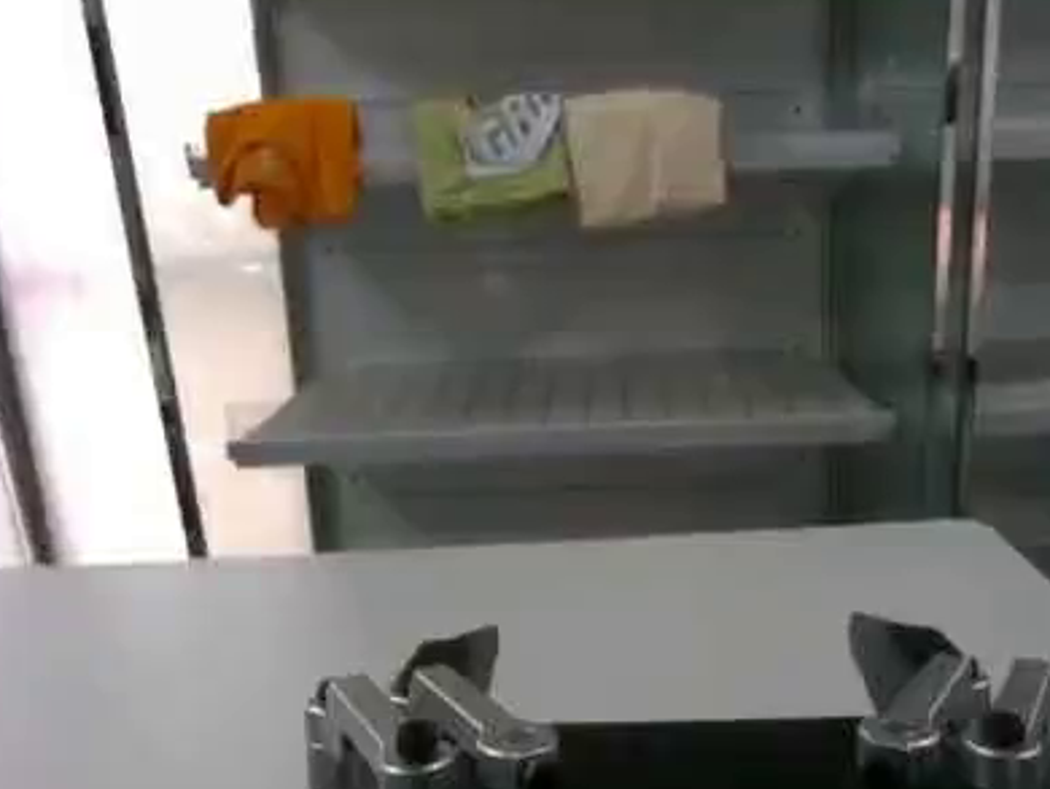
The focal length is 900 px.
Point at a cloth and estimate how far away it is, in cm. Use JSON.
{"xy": [286, 141], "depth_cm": 108.0}
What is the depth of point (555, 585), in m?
0.609
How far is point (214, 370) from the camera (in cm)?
176.4
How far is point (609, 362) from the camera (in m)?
1.533
